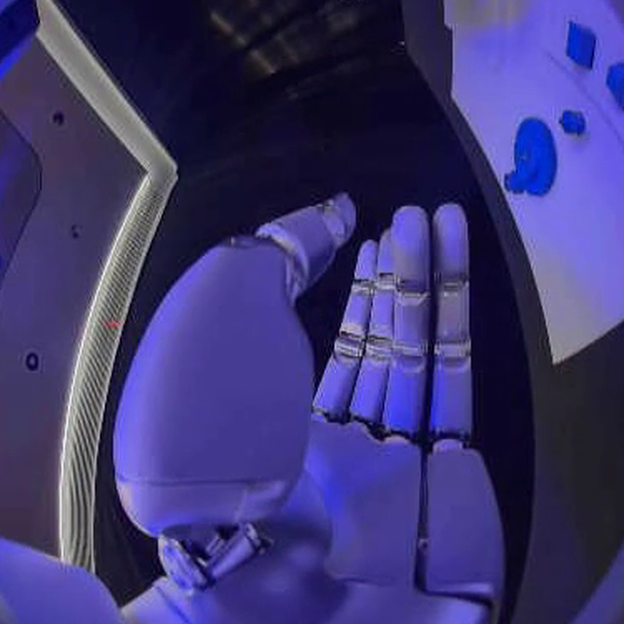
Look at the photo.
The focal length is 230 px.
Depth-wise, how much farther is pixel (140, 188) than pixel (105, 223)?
0.20 m
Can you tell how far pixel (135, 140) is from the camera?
1.46 m
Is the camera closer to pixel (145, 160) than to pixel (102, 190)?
No
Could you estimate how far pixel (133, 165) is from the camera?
1.46 m
